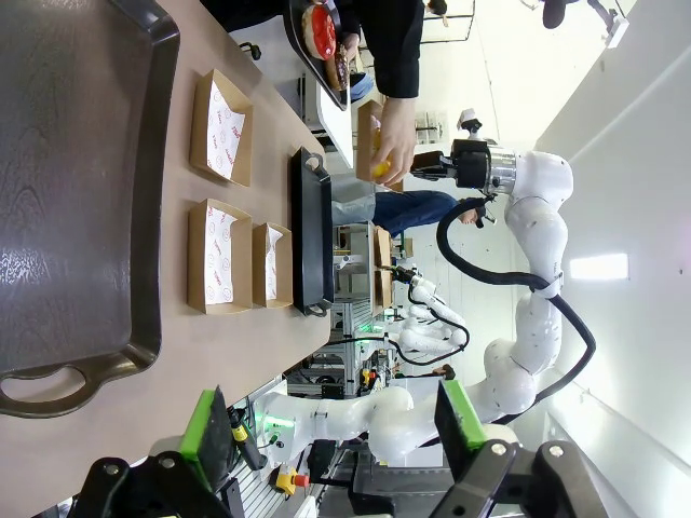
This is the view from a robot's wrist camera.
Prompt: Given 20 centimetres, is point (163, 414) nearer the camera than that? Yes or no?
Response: no

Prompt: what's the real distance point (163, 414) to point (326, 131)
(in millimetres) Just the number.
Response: 1126

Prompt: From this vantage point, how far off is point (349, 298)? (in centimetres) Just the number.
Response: 280.0

